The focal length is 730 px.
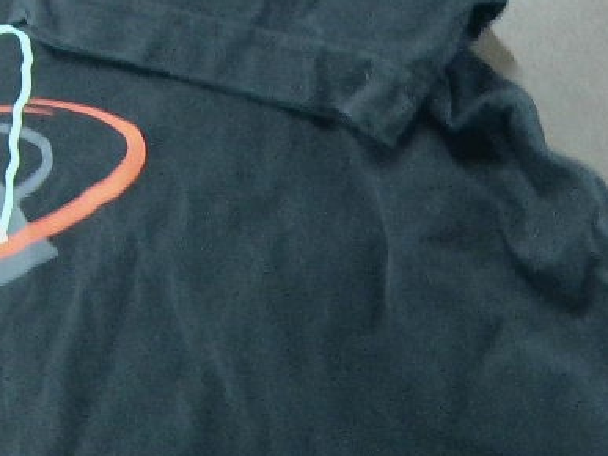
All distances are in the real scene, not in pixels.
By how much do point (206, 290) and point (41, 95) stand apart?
0.367 feet

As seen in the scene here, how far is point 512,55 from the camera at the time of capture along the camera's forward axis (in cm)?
25.6

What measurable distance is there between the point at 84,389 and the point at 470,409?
0.145 m

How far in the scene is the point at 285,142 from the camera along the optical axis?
0.273 meters

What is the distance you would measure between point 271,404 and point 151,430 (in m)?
0.047

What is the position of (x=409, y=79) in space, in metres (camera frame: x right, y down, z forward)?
(0.034, -0.049, 0.236)

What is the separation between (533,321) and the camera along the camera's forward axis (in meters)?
0.232

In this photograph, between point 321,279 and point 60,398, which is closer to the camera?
point 321,279

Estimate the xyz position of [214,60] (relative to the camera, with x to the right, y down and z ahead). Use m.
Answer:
(-0.034, -0.064, 0.283)

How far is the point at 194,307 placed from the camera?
10.73 inches

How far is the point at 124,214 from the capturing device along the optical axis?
0.289 m

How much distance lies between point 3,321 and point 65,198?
54 millimetres

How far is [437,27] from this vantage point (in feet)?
0.767

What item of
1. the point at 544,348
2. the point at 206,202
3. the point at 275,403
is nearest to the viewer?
the point at 544,348

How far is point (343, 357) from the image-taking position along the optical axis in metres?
0.251

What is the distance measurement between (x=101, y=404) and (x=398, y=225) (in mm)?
130

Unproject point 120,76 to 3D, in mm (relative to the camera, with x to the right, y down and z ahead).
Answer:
(-73, -61, 300)

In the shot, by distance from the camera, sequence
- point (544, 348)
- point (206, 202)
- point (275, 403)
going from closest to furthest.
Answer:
point (544, 348)
point (275, 403)
point (206, 202)

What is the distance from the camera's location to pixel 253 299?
0.265 metres

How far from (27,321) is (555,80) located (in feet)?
0.722

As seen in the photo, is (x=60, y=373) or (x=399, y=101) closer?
(x=399, y=101)

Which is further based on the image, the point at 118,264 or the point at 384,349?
the point at 118,264

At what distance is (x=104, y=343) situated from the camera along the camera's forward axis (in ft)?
0.929
